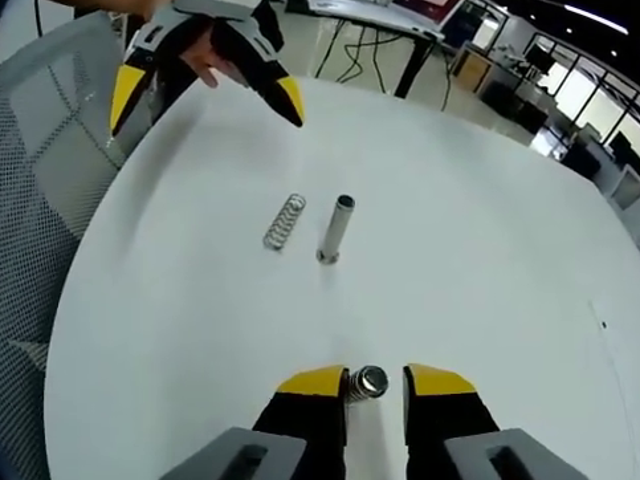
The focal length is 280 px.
(1) depth from camera for pixel (334, 302)
(in cm) No need to be exact.
Solution: Pixel (334, 302) lies at roughly 19 centimetres from the camera.
(2) Need depth of the sprung pin at (365, 385) from the camera. (in cm) No need to be exact.
Solution: Seen from the camera, the sprung pin at (365, 385) lies at a depth of 10 centimetres.
(3) Which of pixel (268, 289) and pixel (464, 60) is at the greater distance from the camera?
Solution: As for pixel (268, 289) and pixel (464, 60), the farther away is pixel (464, 60).
